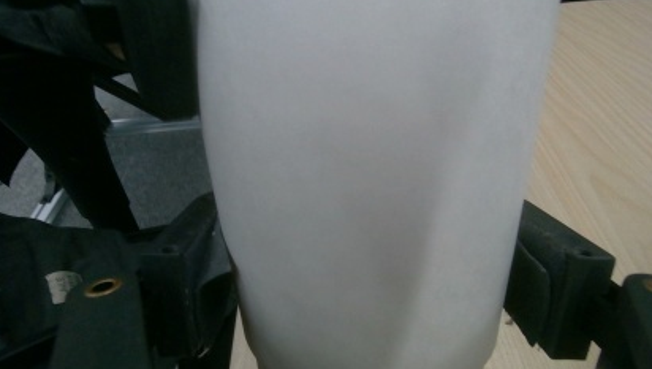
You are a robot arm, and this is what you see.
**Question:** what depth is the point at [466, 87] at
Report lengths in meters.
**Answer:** 0.049 m

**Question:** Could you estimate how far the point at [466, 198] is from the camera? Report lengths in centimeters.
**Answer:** 5.7 cm

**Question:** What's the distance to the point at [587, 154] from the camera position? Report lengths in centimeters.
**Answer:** 25.5 cm

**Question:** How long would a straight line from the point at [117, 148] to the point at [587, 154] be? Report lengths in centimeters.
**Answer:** 133.3 cm

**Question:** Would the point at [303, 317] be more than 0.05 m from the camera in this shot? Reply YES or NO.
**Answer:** YES

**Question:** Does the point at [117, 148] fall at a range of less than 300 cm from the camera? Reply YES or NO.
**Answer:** YES

